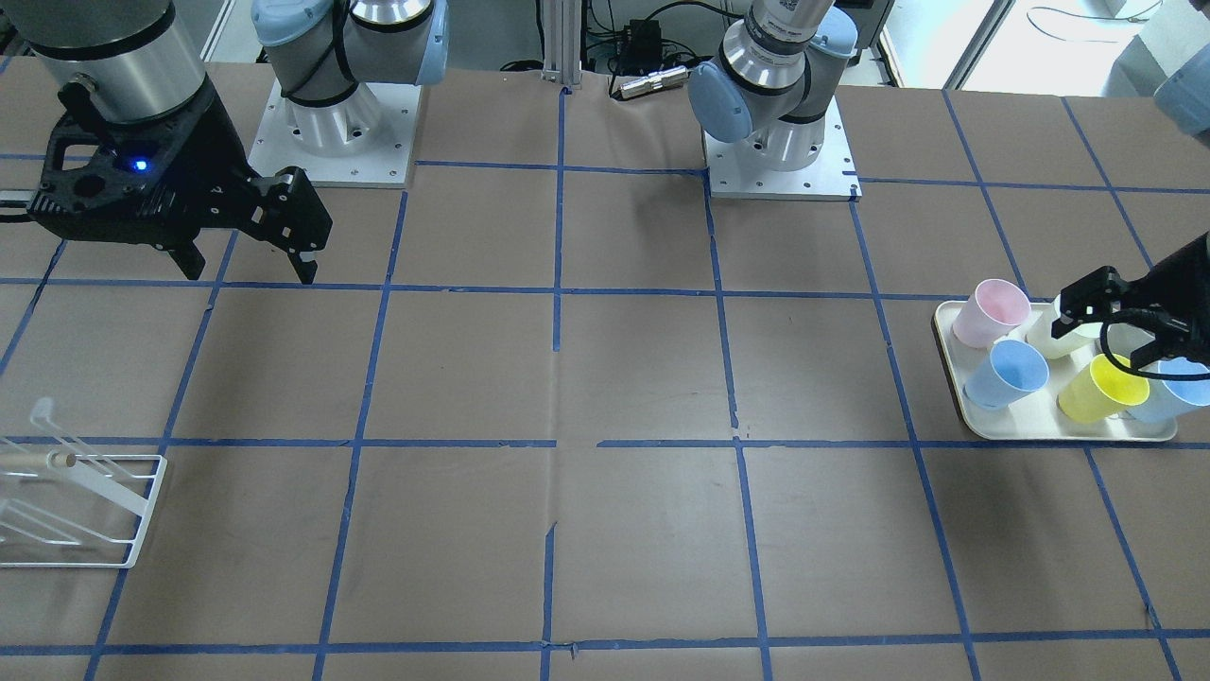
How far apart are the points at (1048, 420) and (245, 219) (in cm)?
98.2
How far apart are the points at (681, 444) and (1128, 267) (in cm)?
79.3
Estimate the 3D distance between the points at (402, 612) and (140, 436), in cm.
41.3
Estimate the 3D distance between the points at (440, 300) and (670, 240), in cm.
36.2
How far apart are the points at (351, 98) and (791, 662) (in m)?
0.986
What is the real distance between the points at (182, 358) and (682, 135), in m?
0.842
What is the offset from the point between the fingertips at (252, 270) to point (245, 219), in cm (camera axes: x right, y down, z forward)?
3.3, -2.8, -7.2
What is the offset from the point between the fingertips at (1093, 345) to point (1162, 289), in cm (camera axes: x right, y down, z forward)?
-1.9, -5.2, -11.2
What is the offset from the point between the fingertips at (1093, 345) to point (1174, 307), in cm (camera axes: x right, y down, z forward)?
-1.5, -3.5, -12.0
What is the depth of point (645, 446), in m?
0.858
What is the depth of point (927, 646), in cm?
75.0
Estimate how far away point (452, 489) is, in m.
0.817
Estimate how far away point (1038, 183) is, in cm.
114.3
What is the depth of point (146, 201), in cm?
36.5
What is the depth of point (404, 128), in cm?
110.1
